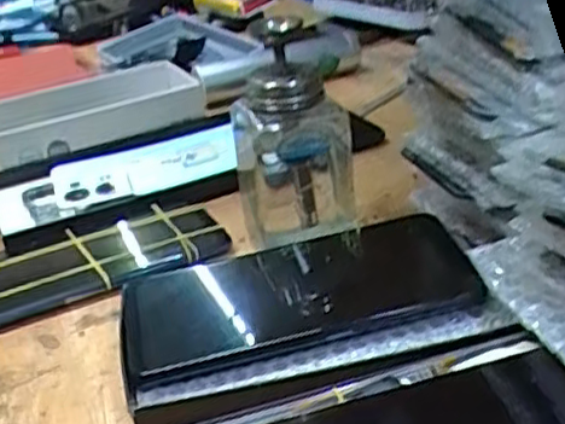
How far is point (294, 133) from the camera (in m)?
0.392
